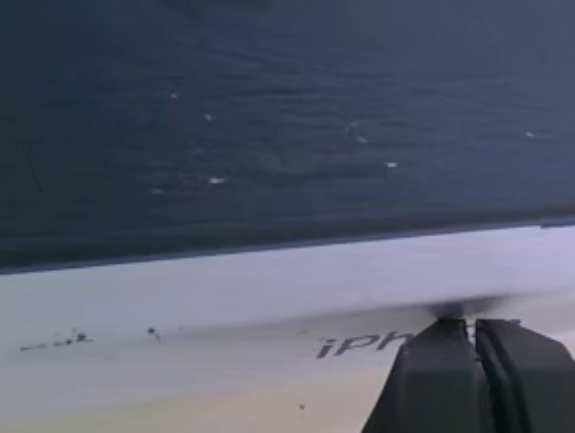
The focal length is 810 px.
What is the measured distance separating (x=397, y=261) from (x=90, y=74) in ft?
0.13

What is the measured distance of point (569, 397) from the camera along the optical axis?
70mm

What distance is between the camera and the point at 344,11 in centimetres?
10.0

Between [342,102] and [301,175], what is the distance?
0.01 meters

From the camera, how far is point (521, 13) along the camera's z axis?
106 millimetres

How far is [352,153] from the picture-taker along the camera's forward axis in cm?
9.3

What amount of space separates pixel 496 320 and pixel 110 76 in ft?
0.17

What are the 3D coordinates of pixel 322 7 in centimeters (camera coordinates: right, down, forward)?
(0.4, -2.5, 10.0)

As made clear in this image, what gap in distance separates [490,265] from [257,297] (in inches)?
1.09

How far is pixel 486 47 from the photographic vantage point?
0.336 ft

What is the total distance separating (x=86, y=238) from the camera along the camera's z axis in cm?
8.5

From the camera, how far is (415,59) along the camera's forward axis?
10.0 centimetres

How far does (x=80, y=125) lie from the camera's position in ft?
0.29

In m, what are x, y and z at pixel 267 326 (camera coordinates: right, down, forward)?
(-0.002, 0.012, 0.087)

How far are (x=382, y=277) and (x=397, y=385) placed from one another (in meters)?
0.02

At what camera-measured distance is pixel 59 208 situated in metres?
0.09

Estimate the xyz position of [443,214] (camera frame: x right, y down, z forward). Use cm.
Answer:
(1.8, 0.0, 9.2)
